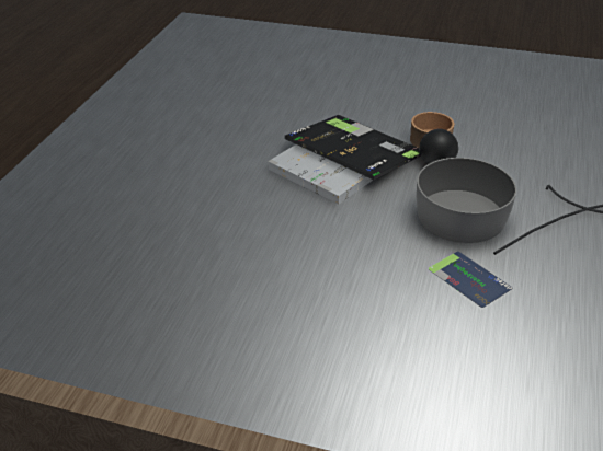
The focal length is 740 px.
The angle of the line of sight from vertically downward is 52°.
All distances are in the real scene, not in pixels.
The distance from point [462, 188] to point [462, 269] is 0.165 m.
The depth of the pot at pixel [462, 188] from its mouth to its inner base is 0.049 m.
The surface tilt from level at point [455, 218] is 87°.
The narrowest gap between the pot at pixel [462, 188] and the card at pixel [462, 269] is 0.019 m.
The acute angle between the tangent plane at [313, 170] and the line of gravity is 90°.
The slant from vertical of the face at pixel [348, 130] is 81°.
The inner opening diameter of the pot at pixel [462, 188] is 0.121 m.
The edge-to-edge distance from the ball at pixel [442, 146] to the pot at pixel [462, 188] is 0.034 m.
